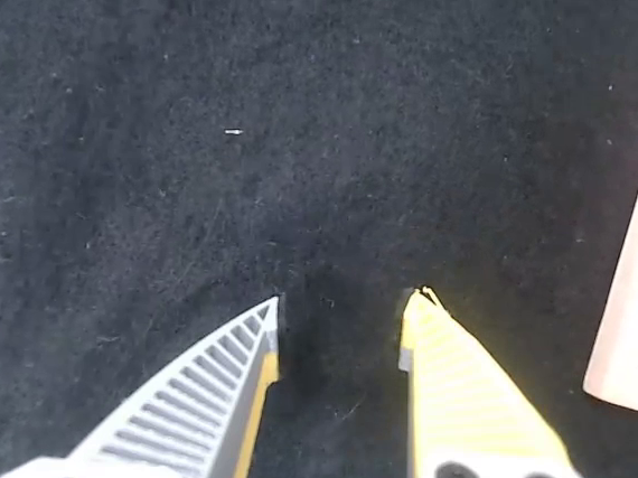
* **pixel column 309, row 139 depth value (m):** 0.14
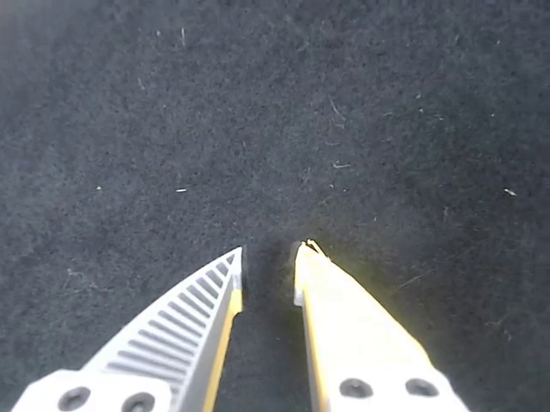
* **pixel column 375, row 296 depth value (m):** 0.14
